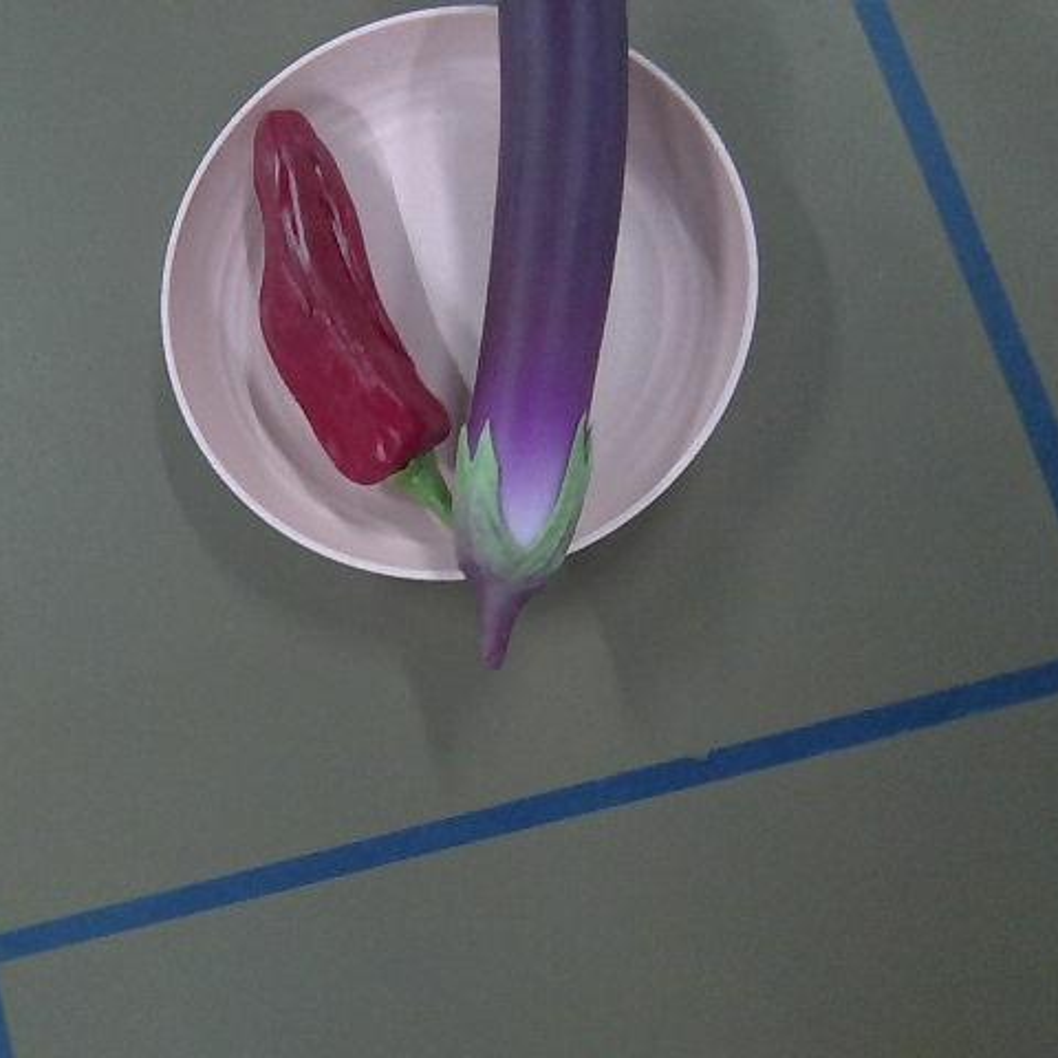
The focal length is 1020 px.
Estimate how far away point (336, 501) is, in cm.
35.1
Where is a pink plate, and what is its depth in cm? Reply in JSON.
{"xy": [397, 93], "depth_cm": 37.0}
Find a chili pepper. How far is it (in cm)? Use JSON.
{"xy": [340, 353], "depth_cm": 32.9}
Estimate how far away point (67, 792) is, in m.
0.376
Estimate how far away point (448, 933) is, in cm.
34.4
